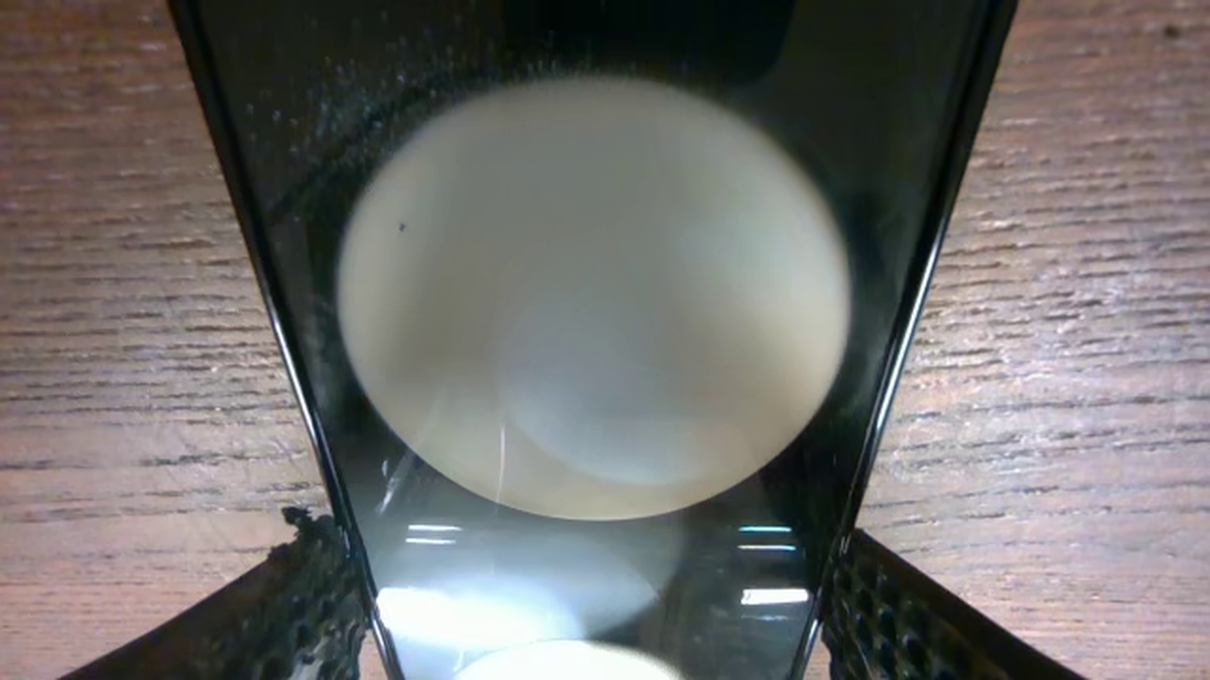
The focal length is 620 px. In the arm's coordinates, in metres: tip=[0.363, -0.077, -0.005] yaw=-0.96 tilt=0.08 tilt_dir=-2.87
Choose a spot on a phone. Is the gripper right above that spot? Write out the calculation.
Phone: pixel (674, 586)
Where the gripper would land: (600, 558)
Offset right in the image ≈ 0.011 m
Offset up in the image ≈ 0.000 m
Image right, in the arm's axes = (cos(yaw), sin(yaw)) = (cos(-0.96), sin(-0.96)) = (0.574, -0.819)
Image up, in the arm's axes = (-sin(yaw), cos(yaw)) = (0.819, 0.574)
Move = offset right × image right + offset up × image up = 0.011 × (0.574, -0.819) + 0.000 × (0.819, 0.574) = (0.006, -0.009) m
Target = tip + move = (0.363, -0.077) + (0.006, -0.009) = (0.369, -0.086) m
Distance to move = √(0.006² + (-0.009)²) = 0.011 m
Lined up (within 0.02 m)? 0.011 < 0.02, so yes
